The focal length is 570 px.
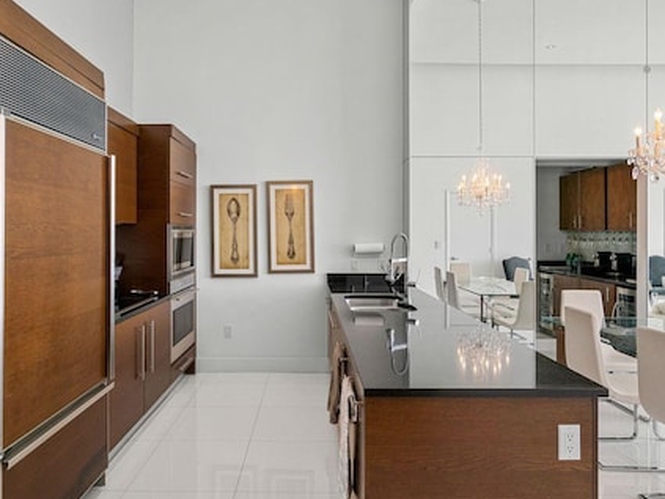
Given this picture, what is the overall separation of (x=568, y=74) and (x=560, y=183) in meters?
2.54

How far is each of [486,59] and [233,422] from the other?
5.48 metres

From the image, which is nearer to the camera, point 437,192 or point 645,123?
point 437,192

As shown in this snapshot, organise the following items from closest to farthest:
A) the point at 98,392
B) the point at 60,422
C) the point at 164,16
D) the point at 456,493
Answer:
the point at 456,493
the point at 60,422
the point at 98,392
the point at 164,16

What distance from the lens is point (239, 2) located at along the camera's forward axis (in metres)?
5.47

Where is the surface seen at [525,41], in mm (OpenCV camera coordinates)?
(2242, -2421, 6695)

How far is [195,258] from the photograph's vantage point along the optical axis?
549 centimetres

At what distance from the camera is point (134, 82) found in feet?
17.9

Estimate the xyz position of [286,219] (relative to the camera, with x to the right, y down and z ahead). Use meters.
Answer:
(-0.45, -0.29, 5.53)

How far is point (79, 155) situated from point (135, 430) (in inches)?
83.7

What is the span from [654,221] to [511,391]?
6511 mm

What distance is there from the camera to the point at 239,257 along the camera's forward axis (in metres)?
5.53

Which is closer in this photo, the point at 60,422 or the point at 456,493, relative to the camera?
the point at 456,493

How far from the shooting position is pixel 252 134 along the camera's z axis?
217 inches

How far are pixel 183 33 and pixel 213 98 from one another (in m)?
0.70

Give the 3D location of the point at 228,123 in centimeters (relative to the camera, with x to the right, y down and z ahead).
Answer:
(-103, -124, 551)

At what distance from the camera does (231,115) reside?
5508 millimetres

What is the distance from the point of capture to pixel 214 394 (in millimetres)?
4811

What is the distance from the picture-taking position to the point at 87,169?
2656mm

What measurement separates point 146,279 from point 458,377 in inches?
125

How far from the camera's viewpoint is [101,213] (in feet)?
9.32

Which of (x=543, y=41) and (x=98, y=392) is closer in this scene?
(x=98, y=392)

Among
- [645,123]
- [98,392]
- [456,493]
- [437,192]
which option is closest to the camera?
[456,493]
